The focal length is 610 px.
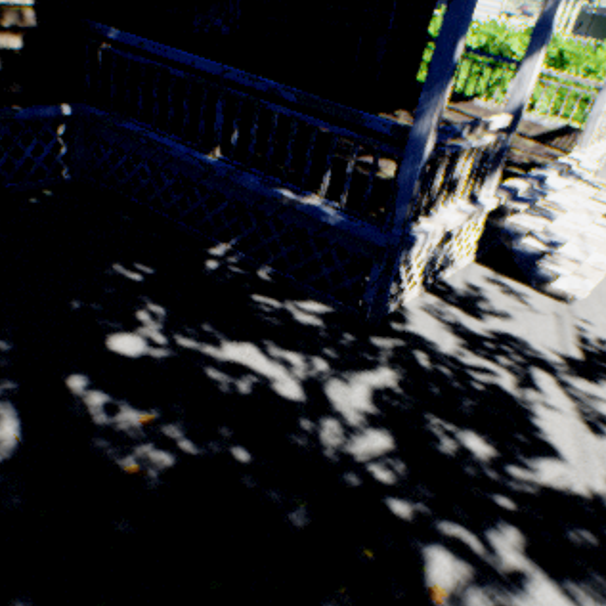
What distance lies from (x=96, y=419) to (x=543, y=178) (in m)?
7.97

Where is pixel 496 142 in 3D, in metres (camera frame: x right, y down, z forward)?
(2.37, -1.89, 7.96)

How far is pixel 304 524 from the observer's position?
4.17 m

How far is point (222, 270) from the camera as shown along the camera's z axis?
7496 millimetres

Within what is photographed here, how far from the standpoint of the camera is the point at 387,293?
680 cm

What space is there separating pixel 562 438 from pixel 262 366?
9.60ft

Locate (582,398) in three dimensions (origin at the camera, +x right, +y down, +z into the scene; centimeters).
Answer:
(294, 105, 644)

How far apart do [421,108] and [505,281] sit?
376 cm

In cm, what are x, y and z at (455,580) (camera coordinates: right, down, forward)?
(105, 191, 398)

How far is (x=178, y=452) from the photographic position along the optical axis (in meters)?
4.57

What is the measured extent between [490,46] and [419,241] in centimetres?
1856

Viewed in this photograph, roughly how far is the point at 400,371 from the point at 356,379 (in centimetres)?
55

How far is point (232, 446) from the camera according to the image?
4748mm

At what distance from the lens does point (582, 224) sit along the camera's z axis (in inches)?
392

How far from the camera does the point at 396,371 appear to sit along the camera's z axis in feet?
20.4

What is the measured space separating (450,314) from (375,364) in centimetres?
178

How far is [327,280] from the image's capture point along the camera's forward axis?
7163 millimetres

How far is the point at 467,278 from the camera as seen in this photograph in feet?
28.7
